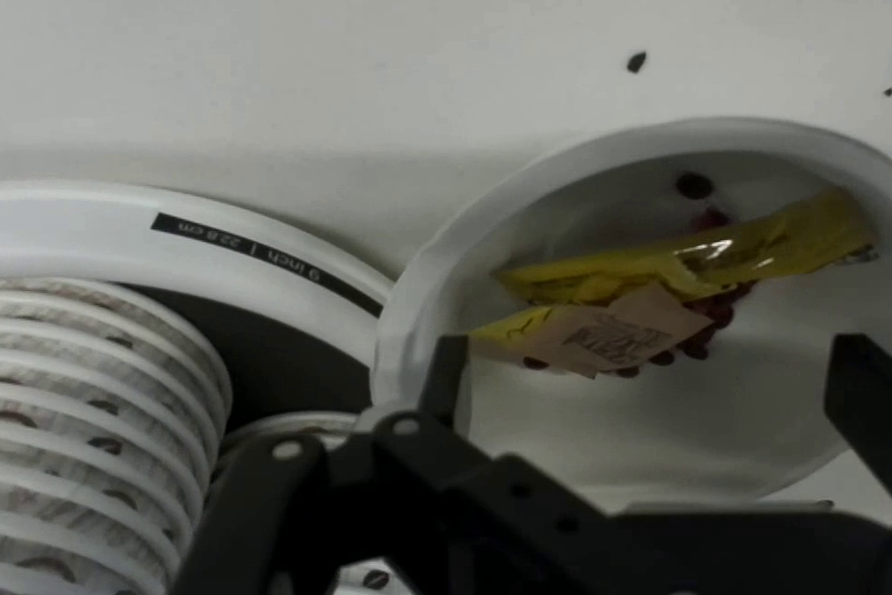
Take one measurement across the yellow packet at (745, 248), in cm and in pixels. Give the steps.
Real span ≈ 9.4 cm
Edges: (531, 302), (865, 219)
Apparent span = sqrt((865 - 531)^2 + (302 - 219)^2) = 344 px
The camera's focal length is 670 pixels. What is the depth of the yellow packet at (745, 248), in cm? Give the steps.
Depth = focal length * real span / apparent span = 670 * 9.4 / 344 = 18.3 cm
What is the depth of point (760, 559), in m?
0.086
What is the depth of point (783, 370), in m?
0.225
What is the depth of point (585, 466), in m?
0.246
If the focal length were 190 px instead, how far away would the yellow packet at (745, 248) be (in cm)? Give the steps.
Depth = focal length * real span / apparent span = 190 * 9.4 / 344 = 5.2 cm
